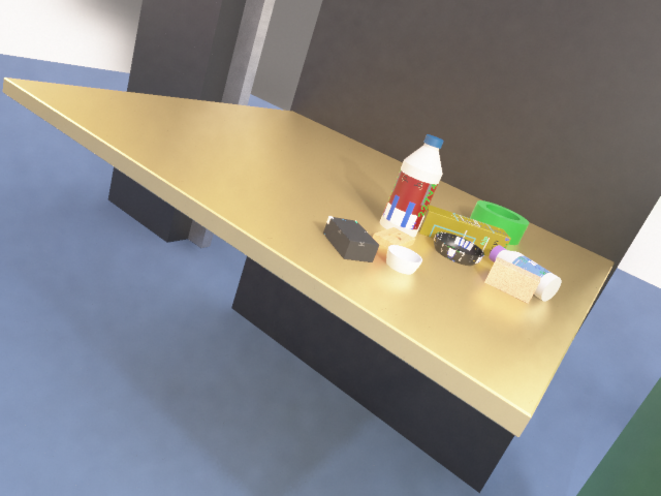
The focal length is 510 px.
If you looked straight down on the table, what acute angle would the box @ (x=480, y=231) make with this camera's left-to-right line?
1 deg
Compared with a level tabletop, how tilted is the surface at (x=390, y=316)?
0 deg
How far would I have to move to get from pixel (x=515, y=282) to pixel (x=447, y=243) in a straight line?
6 inches
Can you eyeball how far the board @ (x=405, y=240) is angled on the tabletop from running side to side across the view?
57 deg
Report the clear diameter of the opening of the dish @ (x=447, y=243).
3 inches
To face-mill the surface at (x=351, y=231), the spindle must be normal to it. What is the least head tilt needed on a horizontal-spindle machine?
89 deg
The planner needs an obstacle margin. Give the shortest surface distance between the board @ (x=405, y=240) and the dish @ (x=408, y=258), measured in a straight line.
1 inch
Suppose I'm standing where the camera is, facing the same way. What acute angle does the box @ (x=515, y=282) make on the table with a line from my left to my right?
27 deg
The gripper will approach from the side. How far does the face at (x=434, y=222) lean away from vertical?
0 deg
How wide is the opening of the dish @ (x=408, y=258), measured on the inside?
2 inches
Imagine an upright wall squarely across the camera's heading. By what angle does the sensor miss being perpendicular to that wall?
68 deg
